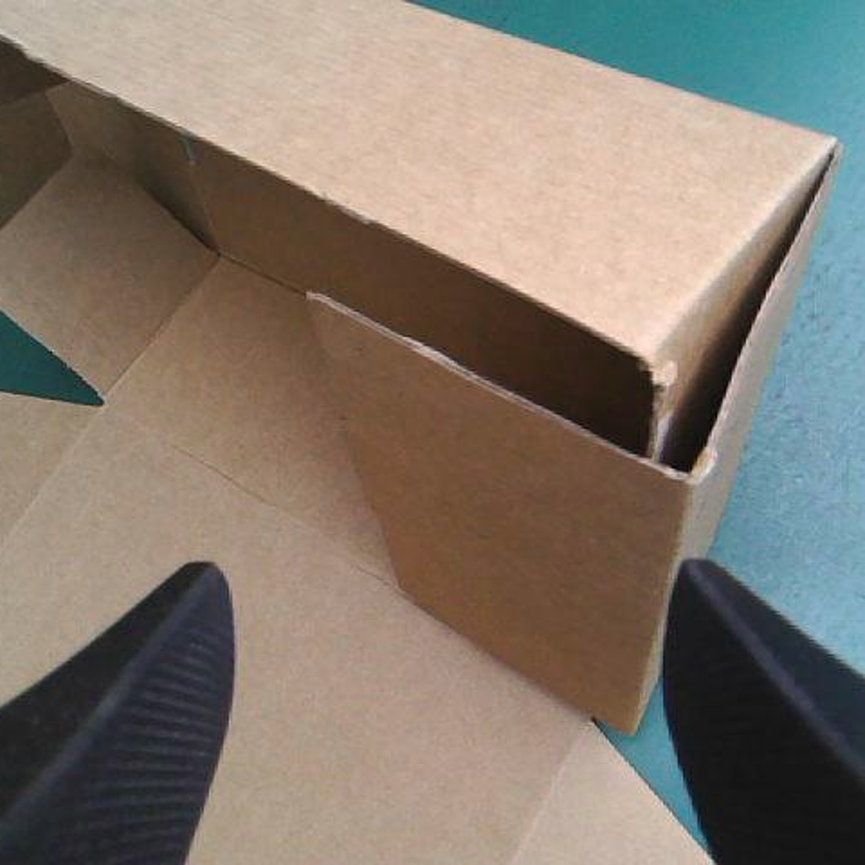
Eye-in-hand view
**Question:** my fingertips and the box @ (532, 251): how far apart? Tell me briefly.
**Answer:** That's about 88 millimetres.

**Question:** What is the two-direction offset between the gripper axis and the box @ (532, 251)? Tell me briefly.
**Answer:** Move 19 millimetres right and 35 millimetres up.

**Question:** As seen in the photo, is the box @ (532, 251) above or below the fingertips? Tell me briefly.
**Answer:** In the photo, the box @ (532, 251) is above the fingertips.

